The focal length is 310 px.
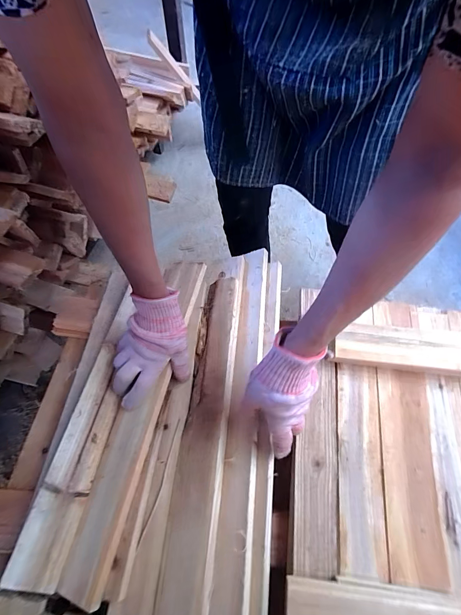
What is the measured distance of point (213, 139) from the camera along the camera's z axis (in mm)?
542

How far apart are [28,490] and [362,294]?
527 mm

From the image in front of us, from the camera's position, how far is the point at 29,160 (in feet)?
2.051

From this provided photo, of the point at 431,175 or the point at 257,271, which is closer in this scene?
the point at 431,175

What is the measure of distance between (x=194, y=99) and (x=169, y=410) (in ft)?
3.669

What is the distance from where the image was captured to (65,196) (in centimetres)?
64.4

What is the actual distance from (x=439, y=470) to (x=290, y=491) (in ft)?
0.688

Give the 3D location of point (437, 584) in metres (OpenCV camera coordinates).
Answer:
(0.256, 0.343, 0.375)

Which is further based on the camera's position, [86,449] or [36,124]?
[36,124]

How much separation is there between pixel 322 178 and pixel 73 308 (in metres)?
0.513

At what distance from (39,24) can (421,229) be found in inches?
13.56

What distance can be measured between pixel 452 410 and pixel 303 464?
0.795 feet

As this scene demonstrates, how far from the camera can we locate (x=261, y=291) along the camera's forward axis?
56.6 cm

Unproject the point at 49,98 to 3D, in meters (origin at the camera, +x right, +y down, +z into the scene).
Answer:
(-0.160, -0.183, 0.284)

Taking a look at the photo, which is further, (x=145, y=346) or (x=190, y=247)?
(x=190, y=247)

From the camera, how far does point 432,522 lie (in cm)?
40.6

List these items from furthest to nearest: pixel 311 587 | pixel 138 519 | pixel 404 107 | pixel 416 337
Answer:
pixel 416 337
pixel 404 107
pixel 138 519
pixel 311 587

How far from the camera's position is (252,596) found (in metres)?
0.362

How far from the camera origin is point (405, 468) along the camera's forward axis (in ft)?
1.435

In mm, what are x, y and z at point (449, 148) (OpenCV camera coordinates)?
(153, -111, 227)

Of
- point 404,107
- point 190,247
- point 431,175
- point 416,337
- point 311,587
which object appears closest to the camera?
point 431,175

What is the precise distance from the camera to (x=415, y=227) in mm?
262

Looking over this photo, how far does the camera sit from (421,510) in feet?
1.353
